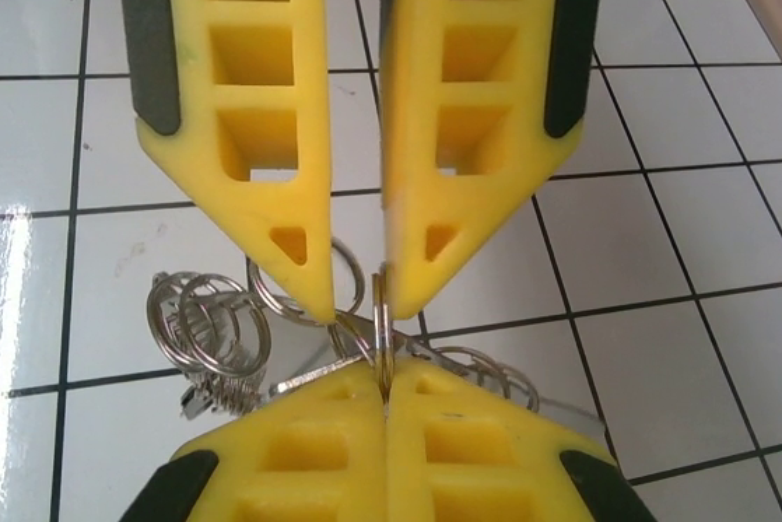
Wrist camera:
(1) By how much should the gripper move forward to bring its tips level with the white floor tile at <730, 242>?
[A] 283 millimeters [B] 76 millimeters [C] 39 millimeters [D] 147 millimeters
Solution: A
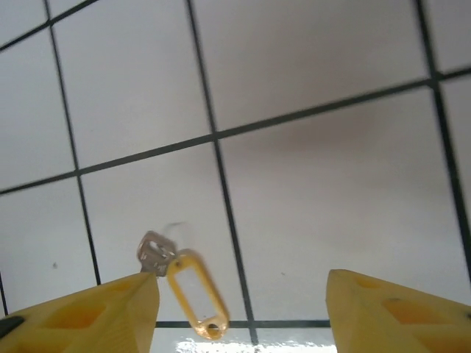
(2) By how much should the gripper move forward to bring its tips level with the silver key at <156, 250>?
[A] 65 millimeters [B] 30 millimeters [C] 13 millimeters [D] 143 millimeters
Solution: A
